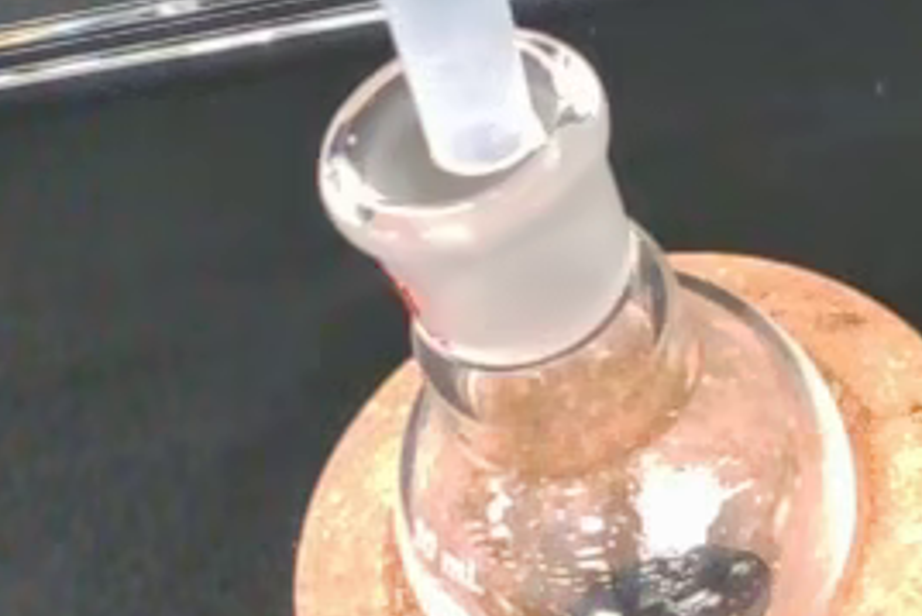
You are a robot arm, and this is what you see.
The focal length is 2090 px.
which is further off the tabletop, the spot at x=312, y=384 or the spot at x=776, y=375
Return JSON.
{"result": "spot at x=776, y=375"}
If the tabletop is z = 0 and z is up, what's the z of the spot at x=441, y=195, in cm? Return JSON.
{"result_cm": 9.1}
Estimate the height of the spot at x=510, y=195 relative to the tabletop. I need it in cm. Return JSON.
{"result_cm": 9.0}
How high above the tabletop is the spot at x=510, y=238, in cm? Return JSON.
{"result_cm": 8.7}
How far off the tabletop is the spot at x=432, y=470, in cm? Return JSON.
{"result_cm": 5.0}
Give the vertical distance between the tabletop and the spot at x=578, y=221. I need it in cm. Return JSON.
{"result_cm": 8.3}
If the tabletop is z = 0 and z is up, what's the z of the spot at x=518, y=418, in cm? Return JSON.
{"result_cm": 6.2}
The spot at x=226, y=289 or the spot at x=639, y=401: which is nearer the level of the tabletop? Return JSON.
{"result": "spot at x=226, y=289"}
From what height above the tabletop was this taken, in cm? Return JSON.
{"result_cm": 21.3}
